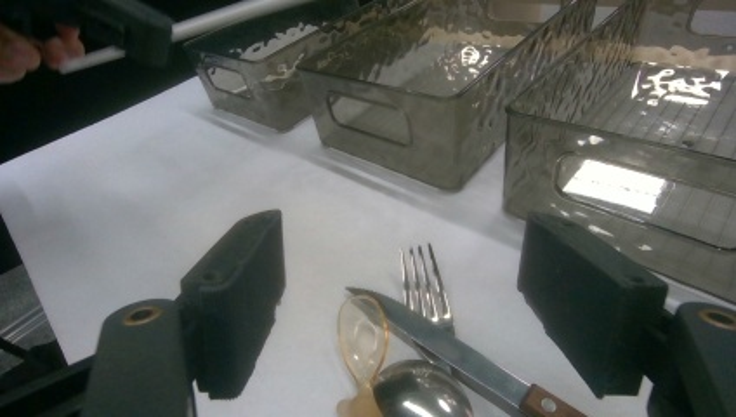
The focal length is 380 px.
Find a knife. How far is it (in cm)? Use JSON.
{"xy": [452, 353], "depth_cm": 18.2}
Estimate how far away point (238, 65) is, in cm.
36.1
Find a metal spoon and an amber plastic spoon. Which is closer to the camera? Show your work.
Metal spoon: at (420, 393), depth ≈ 17.0 cm
Amber plastic spoon: at (360, 336), depth ≈ 20.4 cm
Comparison: 17.0 < 20.4
Closer to the camera: metal spoon
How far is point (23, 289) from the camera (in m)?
1.131
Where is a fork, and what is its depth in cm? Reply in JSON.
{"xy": [426, 287], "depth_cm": 22.0}
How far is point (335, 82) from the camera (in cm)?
28.3
